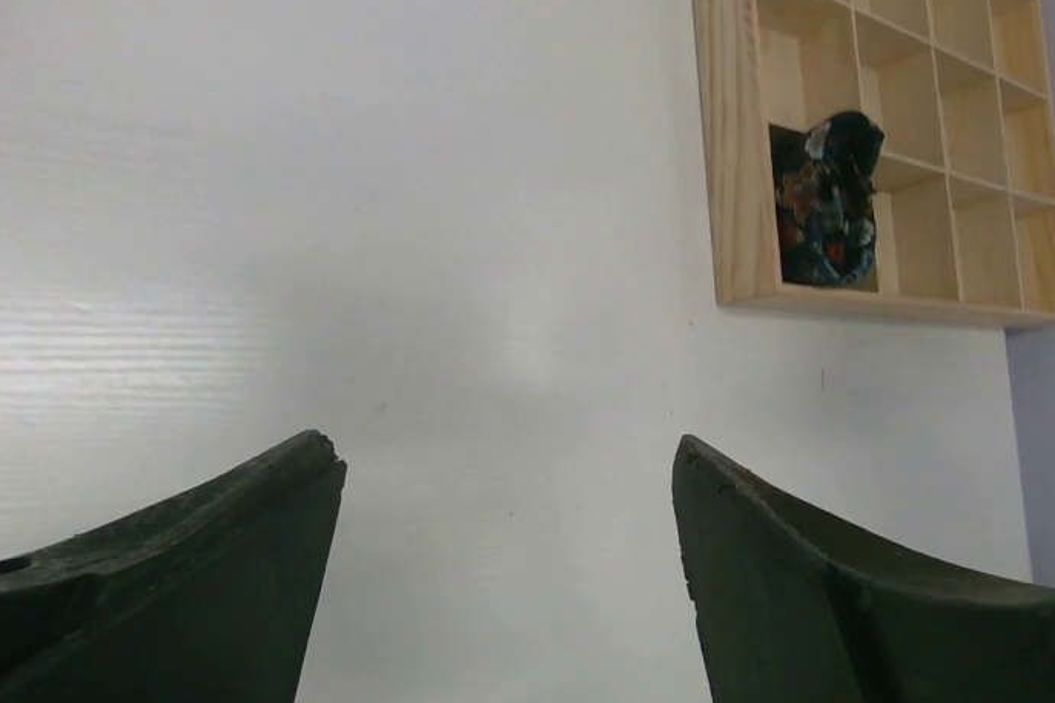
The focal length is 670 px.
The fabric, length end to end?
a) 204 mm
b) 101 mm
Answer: b) 101 mm
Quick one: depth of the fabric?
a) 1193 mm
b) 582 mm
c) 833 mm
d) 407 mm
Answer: d) 407 mm
